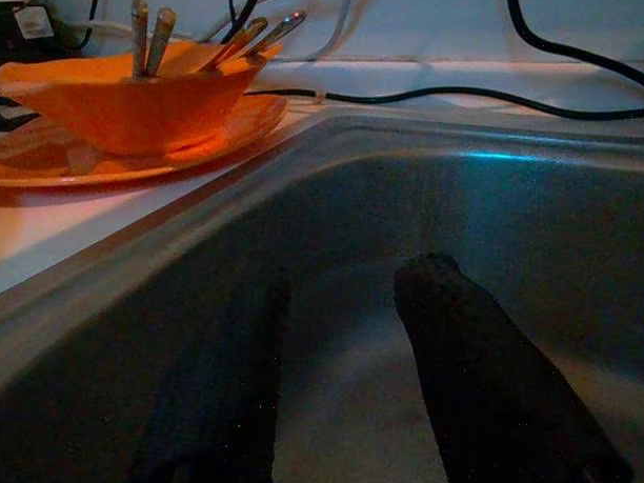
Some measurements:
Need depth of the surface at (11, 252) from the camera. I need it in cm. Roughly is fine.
Approximately 20 cm.
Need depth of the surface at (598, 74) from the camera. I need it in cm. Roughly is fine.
Approximately 30 cm.
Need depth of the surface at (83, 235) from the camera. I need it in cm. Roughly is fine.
Approximately 21 cm.
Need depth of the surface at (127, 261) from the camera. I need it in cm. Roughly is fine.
Approximately 18 cm.
